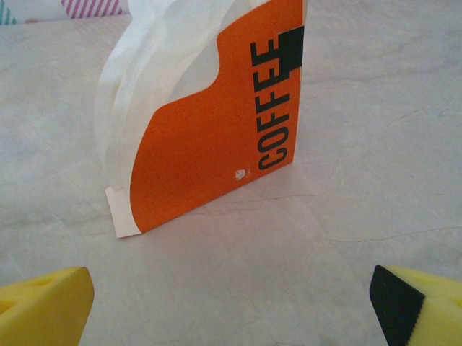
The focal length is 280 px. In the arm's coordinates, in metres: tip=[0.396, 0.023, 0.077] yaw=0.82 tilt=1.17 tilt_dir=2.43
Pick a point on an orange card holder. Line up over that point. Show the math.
Orange card holder: pixel (217, 137)
Spot straight below the gripper: (243, 327)
Error right in the image: about -0.008 m
Error up in the image: about 0.080 m
Image right, in the arm's axes = (cos(yaw), sin(yaw)) = (cos(0.82), sin(0.82)) = (0.682, 0.731)
Image up, in the arm's axes = (-sin(yaw), cos(yaw)) = (-0.731, 0.682)
Move = error right * image right + error up * image up = -0.008 * (0.682, 0.731) + 0.080 * (-0.731, 0.682) = (-0.064, 0.049) m
Goal = tip + move = (0.396, 0.023) + (-0.064, 0.049) = (0.332, 0.072) m
Length of the move = sqrt((-0.064)^2 + 0.049^2) = 0.081 m
Lined up already (within 0.02 m)? 0.081 >= 0.02, so no
